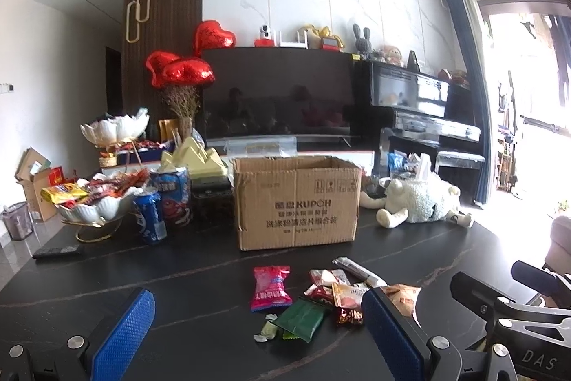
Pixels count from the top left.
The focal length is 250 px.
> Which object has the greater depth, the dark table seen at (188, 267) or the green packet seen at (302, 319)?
The dark table
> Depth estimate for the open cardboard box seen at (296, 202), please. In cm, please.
About 43.5 centimeters
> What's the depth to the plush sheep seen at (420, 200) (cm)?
About 52.6 centimeters
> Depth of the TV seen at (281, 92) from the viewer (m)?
About 1.697 meters
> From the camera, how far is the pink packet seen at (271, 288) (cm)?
About 34.6 centimeters
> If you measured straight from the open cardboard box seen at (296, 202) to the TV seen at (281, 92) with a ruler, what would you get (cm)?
About 156.0 centimeters
